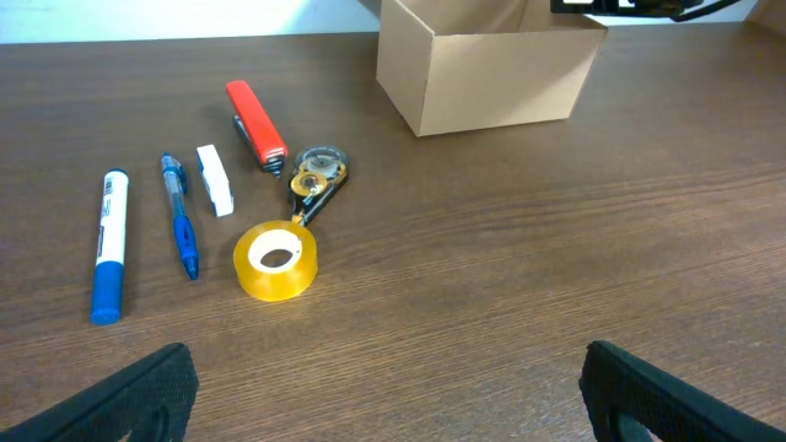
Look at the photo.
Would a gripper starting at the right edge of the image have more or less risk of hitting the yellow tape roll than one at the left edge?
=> less
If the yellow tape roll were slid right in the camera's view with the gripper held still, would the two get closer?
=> yes
